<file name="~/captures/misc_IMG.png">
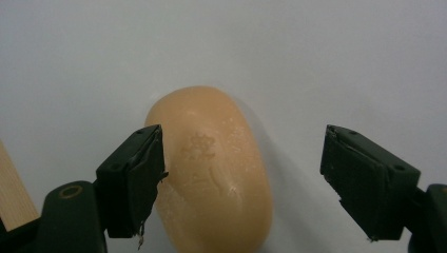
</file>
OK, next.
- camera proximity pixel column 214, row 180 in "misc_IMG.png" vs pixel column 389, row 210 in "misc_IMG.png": pixel column 389, row 210 in "misc_IMG.png"
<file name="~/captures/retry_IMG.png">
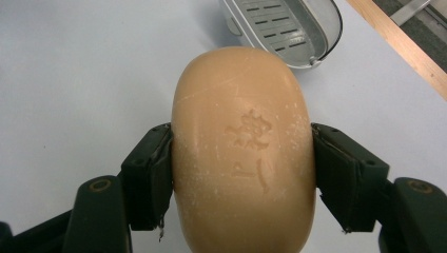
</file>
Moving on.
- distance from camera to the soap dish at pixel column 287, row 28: 0.228m
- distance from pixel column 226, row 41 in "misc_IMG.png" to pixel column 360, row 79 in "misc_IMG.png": 0.093m
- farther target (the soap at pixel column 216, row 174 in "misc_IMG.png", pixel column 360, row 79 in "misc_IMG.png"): pixel column 360, row 79 in "misc_IMG.png"
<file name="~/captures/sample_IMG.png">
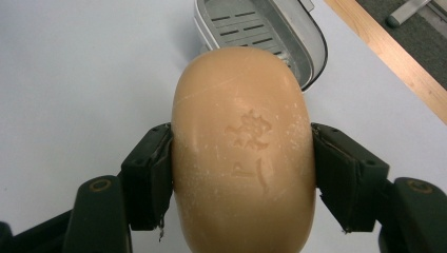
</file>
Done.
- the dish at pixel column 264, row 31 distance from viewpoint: 0.218m
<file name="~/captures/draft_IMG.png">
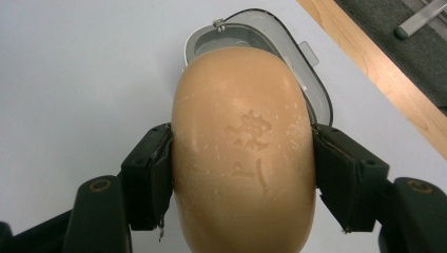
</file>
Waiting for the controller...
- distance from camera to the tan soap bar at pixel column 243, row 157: 0.076m
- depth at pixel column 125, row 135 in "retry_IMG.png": 0.212m
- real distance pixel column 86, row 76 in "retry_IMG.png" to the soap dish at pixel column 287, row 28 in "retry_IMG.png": 0.203m
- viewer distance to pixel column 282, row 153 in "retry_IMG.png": 0.079m
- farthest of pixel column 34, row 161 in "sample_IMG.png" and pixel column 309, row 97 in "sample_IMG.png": pixel column 309, row 97 in "sample_IMG.png"
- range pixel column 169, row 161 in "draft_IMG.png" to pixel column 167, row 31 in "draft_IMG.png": 0.186m
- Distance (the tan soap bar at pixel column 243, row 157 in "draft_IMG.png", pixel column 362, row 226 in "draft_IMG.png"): 0.043m
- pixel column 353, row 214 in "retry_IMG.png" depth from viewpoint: 0.071m
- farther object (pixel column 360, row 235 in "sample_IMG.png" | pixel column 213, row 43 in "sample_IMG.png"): pixel column 360, row 235 in "sample_IMG.png"
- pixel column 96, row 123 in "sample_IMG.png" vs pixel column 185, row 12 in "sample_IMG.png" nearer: pixel column 96, row 123 in "sample_IMG.png"
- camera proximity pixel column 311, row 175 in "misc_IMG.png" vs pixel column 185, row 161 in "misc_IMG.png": pixel column 185, row 161 in "misc_IMG.png"
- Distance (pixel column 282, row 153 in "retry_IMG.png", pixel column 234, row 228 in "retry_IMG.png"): 0.029m
